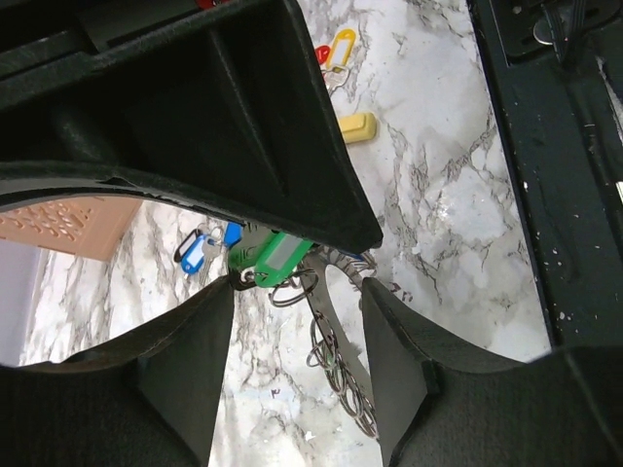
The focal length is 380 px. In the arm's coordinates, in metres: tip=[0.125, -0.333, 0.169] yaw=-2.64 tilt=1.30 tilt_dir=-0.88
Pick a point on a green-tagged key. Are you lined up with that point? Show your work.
Green-tagged key: at (286, 250)
Going straight down, the gripper lands at: (297, 286)
Error right in the picture ≈ 0.011 m (measured in the arm's xy plane; from this camera angle, the point appears left of the landing spot)
Error up in the picture ≈ 0.007 m
Picture right, in the arm's axes = (cos(yaw), sin(yaw)) = (cos(-2.64), sin(-2.64)) = (-0.877, -0.481)
Picture up, in the arm's axes = (-sin(yaw), cos(yaw)) = (0.481, -0.877)
Move = error right × picture right + error up × picture up = 0.011 × (-0.877, -0.481) + 0.007 × (0.481, -0.877) = (-0.006, -0.011) m
New position = tip + move = (0.125, -0.333) + (-0.006, -0.011) = (0.119, -0.344) m
Distance to move = √((-0.006)² + (-0.011)²) = 0.013 m
Lined up (within 0.02 m)? 0.013 < 0.02, so yes
